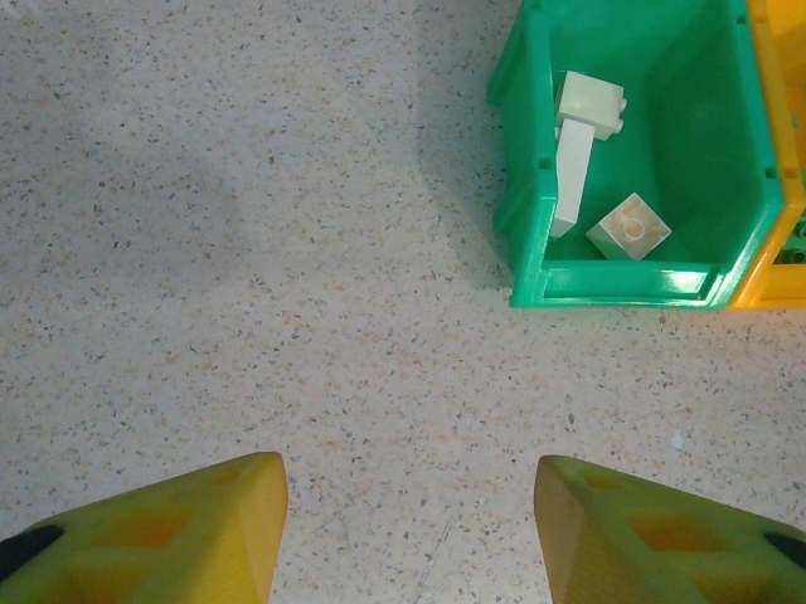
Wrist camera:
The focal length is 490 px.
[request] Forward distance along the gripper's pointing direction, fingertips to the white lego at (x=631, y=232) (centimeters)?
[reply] Approximately 20.3 centimeters
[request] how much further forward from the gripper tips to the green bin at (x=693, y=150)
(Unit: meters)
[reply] Approximately 0.220 meters
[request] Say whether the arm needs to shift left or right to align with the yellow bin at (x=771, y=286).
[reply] Right
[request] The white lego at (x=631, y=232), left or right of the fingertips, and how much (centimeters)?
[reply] Right by 12.7 centimeters
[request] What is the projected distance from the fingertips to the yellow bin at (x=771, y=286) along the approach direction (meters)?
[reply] Approximately 0.172 meters
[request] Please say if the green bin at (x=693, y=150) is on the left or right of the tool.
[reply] Right
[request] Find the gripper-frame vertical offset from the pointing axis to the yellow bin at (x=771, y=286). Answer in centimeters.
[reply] Down by 3.8 centimeters
